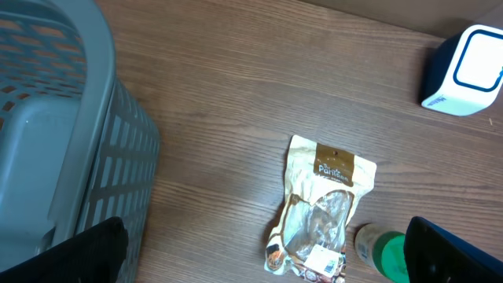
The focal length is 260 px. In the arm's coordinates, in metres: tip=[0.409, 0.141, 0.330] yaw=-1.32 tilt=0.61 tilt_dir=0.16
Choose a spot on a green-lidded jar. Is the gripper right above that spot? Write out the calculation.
Green-lidded jar: pixel (380, 242)
Spot straight below the gripper: (239, 191)
Offset right in the image ≈ 0.200 m
Offset up in the image ≈ -0.067 m
Image right, in the arm's axes = (cos(yaw), sin(yaw)) = (cos(-1.32), sin(-1.32)) = (0.248, -0.969)
Image up, in the arm's axes = (-sin(yaw), cos(yaw)) = (0.969, 0.248)
Move = offset right × image right + offset up × image up = 0.200 × (0.248, -0.969) + (-0.067) × (0.969, 0.248) = (-0.015, -0.210) m
New position = tip + move = (0.409, 0.141) + (-0.015, -0.210) = (0.394, -0.069) m
Distance to move = √((-0.015)² + (-0.210)²) = 0.211 m
Lined up (within 0.02 m)? 0.211 ≥ 0.02, so no
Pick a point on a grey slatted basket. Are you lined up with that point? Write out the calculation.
Grey slatted basket: pixel (79, 133)
Spot straight below the gripper: (239, 191)
Offset right in the image ≈ -0.101 m
Offset up in the image ≈ 0.046 m
Image right, in the arm's axes = (cos(yaw), sin(yaw)) = (cos(-1.32), sin(-1.32)) = (0.248, -0.969)
Image up, in the arm's axes = (-sin(yaw), cos(yaw)) = (0.969, 0.248)
Move = offset right × image right + offset up × image up = -0.101 × (0.248, -0.969) + 0.046 × (0.969, 0.248) = (0.020, 0.109) m
New position = tip + move = (0.409, 0.141) + (0.020, 0.109) = (0.429, 0.250) m
Distance to move = √(0.020² + 0.109²) = 0.111 m
Lined up (within 0.02 m)? 0.111 ≥ 0.02, so no
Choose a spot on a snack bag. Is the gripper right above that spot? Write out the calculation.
Snack bag: pixel (328, 175)
Spot straight below the gripper: (239, 191)
Offset right in the image ≈ 0.142 m
Offset up in the image ≈ 0.028 m
Image right, in the arm's axes = (cos(yaw), sin(yaw)) = (cos(-1.32), sin(-1.32)) = (0.248, -0.969)
Image up, in the arm's axes = (-sin(yaw), cos(yaw)) = (0.969, 0.248)
Move = offset right × image right + offset up × image up = 0.142 × (0.248, -0.969) + 0.028 × (0.969, 0.248) = (0.062, -0.131) m
New position = tip + move = (0.409, 0.141) + (0.062, -0.131) = (0.471, 0.010) m
Distance to move = √(0.062² + (-0.131)²) = 0.145 m
Lined up (within 0.02 m)? 0.145 ≥ 0.02, so no
